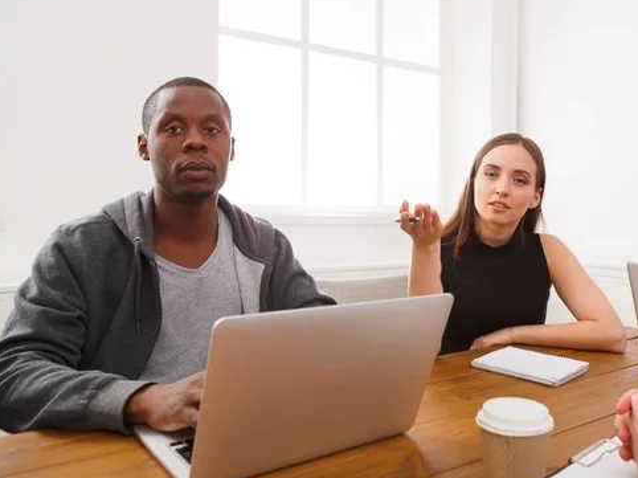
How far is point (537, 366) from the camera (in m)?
1.27
